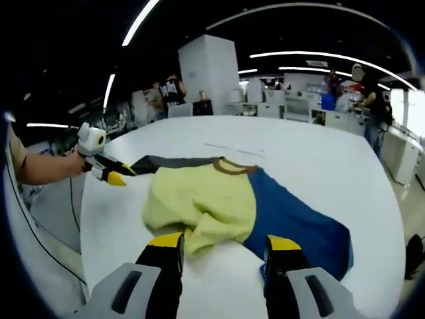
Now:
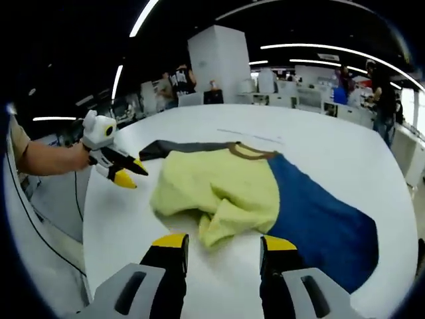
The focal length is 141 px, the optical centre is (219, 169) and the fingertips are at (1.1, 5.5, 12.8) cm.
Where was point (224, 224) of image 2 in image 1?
[204, 236]
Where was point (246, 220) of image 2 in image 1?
[224, 231]
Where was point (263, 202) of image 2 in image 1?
[240, 215]
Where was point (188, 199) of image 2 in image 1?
[174, 213]
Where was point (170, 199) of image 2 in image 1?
[158, 214]
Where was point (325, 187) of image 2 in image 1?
[301, 199]
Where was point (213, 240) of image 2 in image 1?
[194, 248]
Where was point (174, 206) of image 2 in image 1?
[162, 220]
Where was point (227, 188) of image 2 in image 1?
[208, 203]
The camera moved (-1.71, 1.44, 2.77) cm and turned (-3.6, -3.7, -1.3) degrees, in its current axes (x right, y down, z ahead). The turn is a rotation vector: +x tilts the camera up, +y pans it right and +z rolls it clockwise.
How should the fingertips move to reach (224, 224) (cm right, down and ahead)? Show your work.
Same point in image 1: (204, 236)
Lens distortion: too large to triangulate
Depth by eye ≈ 16.0 cm
Right of the camera ≈ 0.6 cm
Down from the camera ≈ 6.5 cm
From the fingertips = (right, down, depth) - fingertips = (0.6, 6.5, 16.0) - (1.1, 5.5, 12.8) = (-0.5, 1.0, 3.2) cm
Between the fingers? no
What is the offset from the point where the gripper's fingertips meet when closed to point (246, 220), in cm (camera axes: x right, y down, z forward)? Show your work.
Same point in image 1: (224, 231)
Lens distortion: too large to triangulate
Depth by eye ≈ 16.4 cm
Right of the camera ≈ 3.4 cm
Down from the camera ≈ 6.2 cm
From the fingertips = (right, down, depth) - fingertips = (3.4, 6.2, 16.4) - (1.1, 5.5, 12.8) = (2.3, 0.7, 3.6) cm
Between the fingers? no
